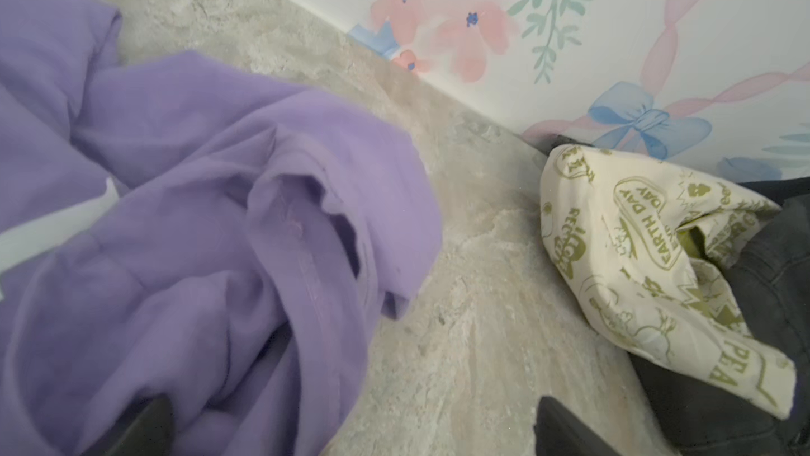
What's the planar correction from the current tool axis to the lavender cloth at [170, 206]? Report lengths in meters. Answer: Shift 0.067 m left and 0.022 m up.
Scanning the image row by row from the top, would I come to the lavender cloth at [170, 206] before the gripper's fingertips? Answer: Yes.
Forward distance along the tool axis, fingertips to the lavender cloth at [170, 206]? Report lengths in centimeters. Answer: 6.6 cm.
